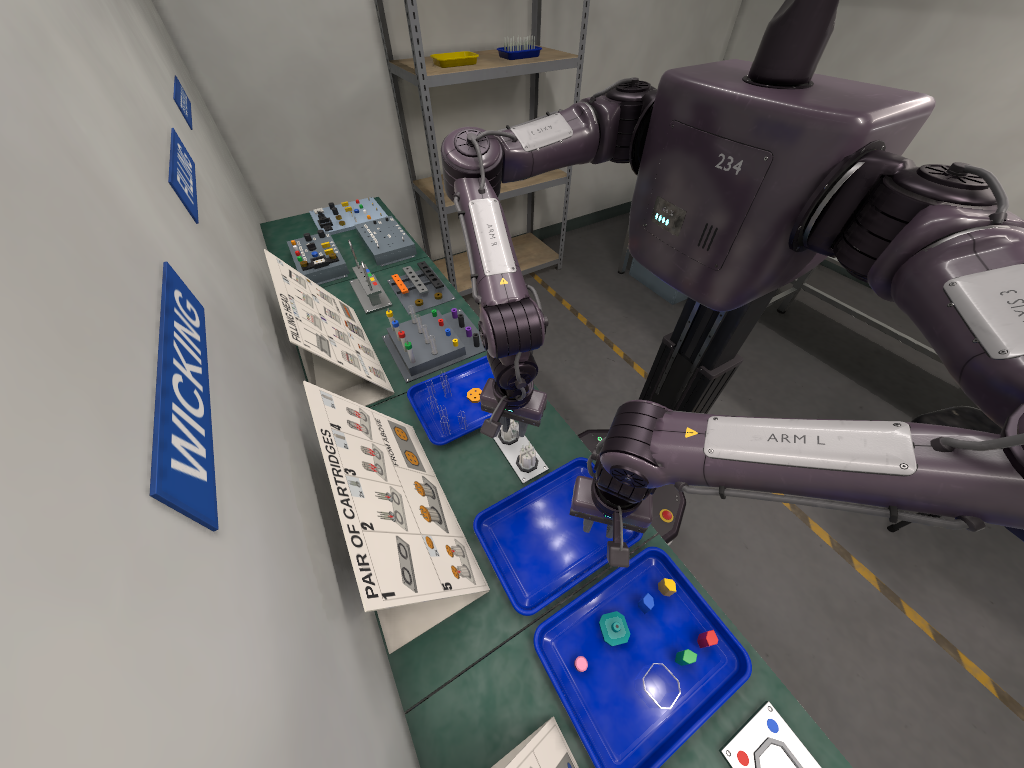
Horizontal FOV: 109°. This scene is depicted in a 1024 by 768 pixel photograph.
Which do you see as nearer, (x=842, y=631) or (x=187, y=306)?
(x=187, y=306)

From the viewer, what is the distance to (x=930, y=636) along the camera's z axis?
1.29 m

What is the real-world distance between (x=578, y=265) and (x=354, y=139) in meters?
1.67

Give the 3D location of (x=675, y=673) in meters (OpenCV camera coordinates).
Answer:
(0.267, 0.474, 0.603)

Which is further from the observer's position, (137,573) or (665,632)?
(665,632)

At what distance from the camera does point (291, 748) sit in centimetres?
27.7

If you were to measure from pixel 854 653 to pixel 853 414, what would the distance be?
3.849 ft

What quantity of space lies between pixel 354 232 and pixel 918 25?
126.66 inches

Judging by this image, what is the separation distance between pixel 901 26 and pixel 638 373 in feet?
7.99

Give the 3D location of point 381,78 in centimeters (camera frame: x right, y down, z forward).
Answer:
(-67.3, -157.5, 190.0)

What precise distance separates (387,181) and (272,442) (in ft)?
7.15

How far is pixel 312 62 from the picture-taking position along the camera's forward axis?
1733 millimetres

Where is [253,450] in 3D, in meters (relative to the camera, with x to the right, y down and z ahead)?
(-0.320, 0.082, 0.456)

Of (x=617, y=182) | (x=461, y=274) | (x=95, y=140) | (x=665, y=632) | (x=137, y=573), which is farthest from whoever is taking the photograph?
(x=617, y=182)

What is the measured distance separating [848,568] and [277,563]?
6.417 ft

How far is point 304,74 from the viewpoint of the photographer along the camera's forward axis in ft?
5.73

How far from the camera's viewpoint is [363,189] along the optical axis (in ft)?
7.19

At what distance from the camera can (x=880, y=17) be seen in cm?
212.2

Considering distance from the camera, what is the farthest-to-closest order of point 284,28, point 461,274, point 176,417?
point 461,274
point 284,28
point 176,417

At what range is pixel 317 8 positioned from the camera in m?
1.63

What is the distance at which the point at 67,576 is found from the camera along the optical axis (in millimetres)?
174

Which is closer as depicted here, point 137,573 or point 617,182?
point 137,573

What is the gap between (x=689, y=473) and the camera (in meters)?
0.34
